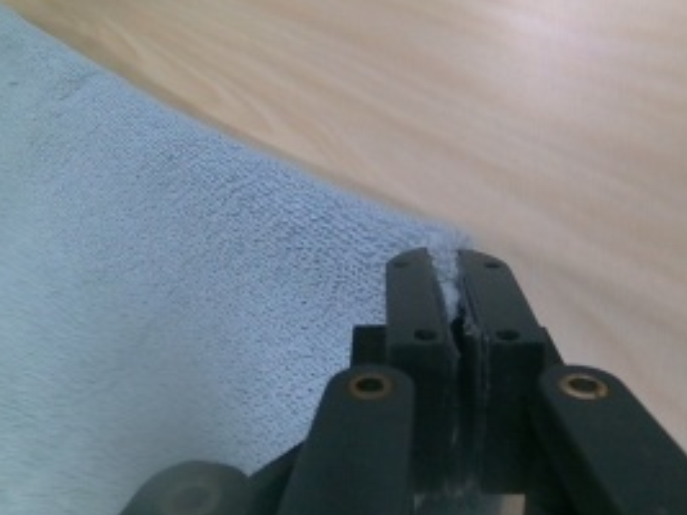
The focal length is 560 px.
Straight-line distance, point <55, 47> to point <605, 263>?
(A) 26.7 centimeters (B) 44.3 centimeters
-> A
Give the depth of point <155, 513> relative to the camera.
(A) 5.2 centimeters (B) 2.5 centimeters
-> A
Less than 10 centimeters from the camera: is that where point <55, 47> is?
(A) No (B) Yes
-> A
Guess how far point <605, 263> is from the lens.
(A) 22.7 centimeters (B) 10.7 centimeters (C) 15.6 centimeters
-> C
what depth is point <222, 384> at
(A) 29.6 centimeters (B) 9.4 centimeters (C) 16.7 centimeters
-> C
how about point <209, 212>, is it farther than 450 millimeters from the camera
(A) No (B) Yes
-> A
